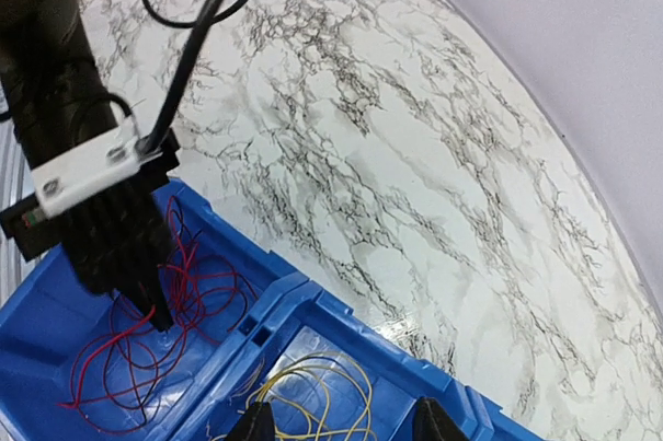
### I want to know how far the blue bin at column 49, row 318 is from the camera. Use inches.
It's 9.0 inches away.

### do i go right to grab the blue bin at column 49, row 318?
Nope.

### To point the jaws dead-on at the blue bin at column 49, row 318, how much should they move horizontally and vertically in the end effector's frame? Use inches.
Move the gripper 9.0 inches to the left and 3.0 inches down.

